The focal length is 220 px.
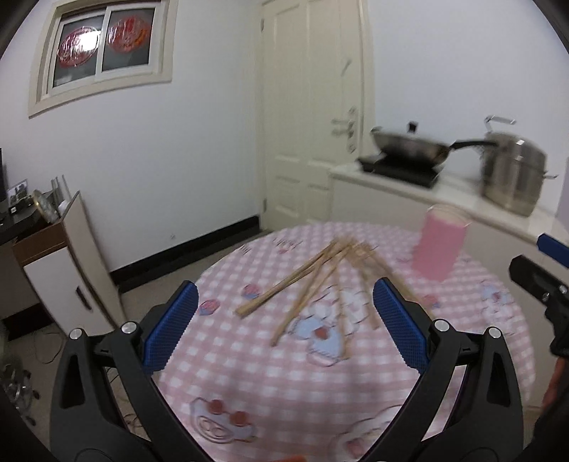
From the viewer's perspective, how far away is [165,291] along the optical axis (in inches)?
47.69

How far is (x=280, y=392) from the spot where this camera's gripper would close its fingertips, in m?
0.14

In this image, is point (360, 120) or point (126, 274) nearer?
point (360, 120)

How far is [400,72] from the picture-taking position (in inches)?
31.03

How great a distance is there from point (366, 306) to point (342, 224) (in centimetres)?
25.8

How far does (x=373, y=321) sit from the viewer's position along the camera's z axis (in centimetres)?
24.8

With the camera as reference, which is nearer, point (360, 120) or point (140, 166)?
point (360, 120)

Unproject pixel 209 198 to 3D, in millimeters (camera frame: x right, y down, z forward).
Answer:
(-583, -158, 1607)

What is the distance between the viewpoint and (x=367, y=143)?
1.07 m

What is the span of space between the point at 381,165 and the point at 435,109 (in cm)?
52.0

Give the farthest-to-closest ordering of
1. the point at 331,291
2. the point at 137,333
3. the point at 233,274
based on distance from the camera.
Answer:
the point at 233,274 → the point at 331,291 → the point at 137,333

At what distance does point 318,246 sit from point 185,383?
330 mm

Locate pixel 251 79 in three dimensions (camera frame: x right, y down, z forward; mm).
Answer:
(-279, -1117, 1479)

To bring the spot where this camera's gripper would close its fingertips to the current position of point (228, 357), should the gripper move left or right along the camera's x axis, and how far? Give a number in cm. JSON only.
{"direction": "left", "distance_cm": 6.5}

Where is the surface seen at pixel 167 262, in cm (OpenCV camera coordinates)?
(-89.8, 32.4, 146.6)

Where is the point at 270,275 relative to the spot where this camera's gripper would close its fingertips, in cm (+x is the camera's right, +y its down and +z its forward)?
(-2.5, 5.4, 21.2)

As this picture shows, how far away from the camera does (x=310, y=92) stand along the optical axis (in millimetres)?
1213

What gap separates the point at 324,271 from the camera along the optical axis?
13.72 inches

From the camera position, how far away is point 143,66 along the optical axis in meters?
0.96

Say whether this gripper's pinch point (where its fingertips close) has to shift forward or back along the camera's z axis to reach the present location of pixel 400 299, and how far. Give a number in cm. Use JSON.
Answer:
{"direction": "back", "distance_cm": 4.4}

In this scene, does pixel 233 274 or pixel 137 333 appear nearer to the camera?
pixel 137 333

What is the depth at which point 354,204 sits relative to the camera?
697 mm

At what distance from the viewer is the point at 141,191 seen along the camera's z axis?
1.22m

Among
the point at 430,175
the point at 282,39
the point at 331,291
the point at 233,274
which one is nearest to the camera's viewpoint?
the point at 331,291

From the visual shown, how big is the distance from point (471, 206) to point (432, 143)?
0.769ft

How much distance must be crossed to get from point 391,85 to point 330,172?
64.2cm

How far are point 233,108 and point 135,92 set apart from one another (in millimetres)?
763
